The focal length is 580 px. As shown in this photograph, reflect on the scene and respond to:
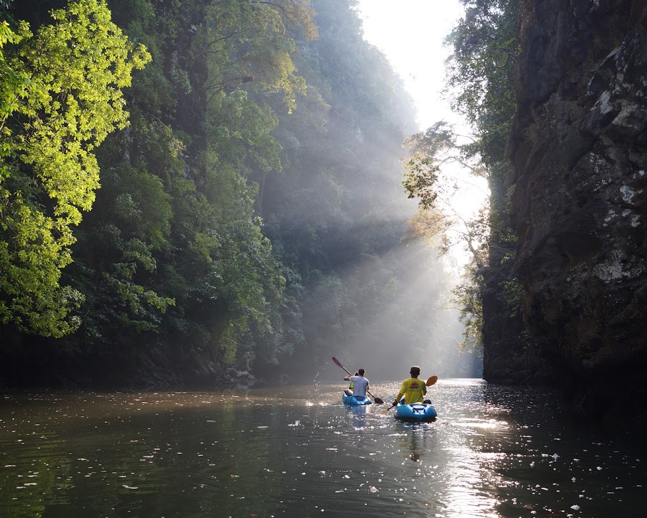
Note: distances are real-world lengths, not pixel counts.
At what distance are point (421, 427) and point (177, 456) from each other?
644cm

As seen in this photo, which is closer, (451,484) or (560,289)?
(451,484)

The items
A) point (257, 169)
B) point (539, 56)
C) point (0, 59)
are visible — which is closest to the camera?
point (0, 59)

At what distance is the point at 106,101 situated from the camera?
17125mm

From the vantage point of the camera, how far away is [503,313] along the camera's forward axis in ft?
111

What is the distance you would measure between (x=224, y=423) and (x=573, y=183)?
9705 millimetres

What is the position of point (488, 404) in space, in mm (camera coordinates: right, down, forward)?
(5756, 5057, 20297)

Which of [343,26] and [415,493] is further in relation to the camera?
[343,26]

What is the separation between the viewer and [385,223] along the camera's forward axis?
63.8 metres

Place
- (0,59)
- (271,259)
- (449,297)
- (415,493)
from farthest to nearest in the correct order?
(449,297) > (271,259) > (0,59) > (415,493)

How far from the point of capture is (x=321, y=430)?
39.2 ft

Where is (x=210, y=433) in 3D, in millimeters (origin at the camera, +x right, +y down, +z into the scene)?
(-2103, 3248, 10859)

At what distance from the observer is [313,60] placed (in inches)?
2464

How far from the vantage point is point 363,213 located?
64.0m

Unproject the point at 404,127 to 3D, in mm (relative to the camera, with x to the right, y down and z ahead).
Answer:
(10890, -17713, 78812)

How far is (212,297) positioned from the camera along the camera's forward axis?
28.3 m

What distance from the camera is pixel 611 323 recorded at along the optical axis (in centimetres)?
1204

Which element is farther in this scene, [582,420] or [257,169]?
[257,169]

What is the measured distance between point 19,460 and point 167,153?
2153cm

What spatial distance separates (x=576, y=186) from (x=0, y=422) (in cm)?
1330

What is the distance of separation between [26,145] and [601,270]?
576 inches

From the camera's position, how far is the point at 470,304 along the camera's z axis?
1548 inches

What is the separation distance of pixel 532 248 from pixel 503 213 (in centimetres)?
1076
